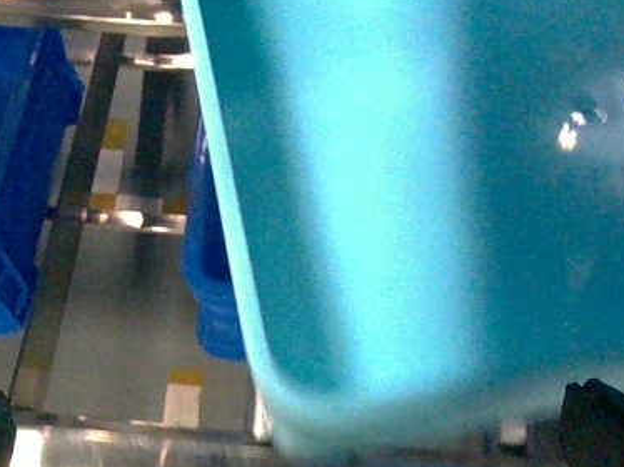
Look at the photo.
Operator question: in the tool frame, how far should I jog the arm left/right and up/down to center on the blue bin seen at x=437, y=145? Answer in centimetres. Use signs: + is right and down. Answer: (7.0, 2.2)
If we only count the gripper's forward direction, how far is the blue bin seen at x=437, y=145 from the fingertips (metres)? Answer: 0.167
